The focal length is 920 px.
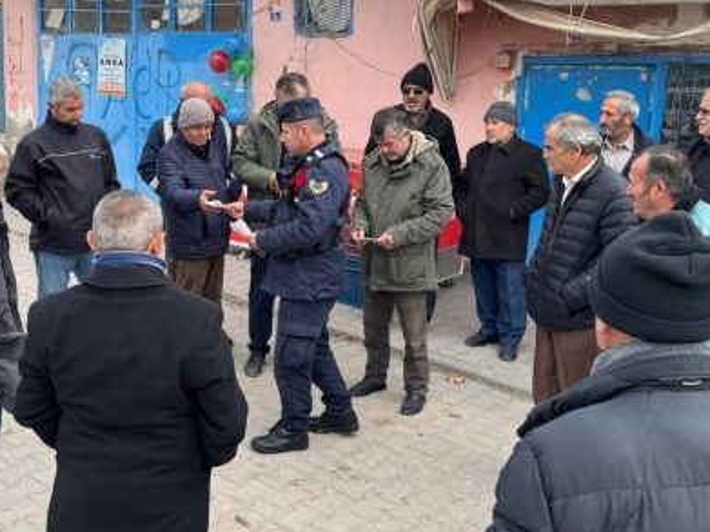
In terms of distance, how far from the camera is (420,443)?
509 cm

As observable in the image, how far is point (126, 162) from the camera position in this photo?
1007 cm

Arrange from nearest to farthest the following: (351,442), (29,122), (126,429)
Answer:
(126,429), (351,442), (29,122)

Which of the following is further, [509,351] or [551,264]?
[509,351]

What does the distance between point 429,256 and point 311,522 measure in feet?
5.50

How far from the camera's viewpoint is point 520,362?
641 cm

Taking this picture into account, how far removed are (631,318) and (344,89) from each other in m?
6.69

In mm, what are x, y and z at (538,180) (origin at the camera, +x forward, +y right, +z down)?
(6270, 1211, -572)

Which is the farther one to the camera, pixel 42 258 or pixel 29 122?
pixel 29 122

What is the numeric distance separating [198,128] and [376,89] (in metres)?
2.92

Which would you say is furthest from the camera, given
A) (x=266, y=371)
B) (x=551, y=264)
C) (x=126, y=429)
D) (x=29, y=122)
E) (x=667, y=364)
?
(x=29, y=122)

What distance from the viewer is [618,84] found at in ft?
23.2

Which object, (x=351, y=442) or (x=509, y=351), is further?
(x=509, y=351)

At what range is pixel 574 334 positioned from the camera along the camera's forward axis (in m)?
4.26

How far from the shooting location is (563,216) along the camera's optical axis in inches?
166

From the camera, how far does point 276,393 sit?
5.72 metres

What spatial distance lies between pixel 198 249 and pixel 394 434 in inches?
65.4

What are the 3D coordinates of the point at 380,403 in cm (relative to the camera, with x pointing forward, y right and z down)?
(558, 14, 82)

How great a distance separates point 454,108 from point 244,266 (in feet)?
8.18

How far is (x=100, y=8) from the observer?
9.90 m

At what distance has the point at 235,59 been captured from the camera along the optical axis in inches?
347

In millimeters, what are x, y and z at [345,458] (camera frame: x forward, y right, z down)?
(4848, -53, 998)

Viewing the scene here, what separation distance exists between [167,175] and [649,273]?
13.5ft
